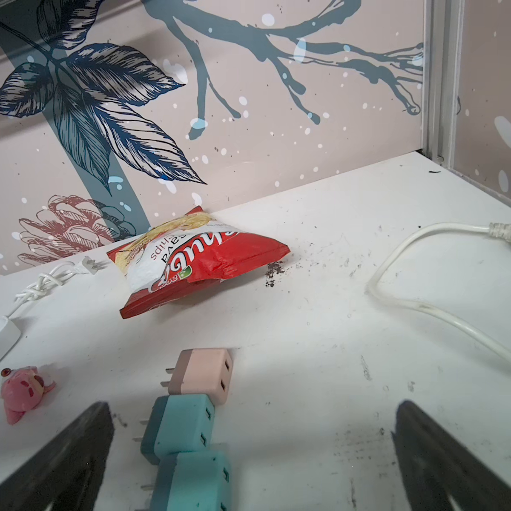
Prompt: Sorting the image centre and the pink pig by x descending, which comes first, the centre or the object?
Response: the centre

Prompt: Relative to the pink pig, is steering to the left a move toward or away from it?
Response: toward

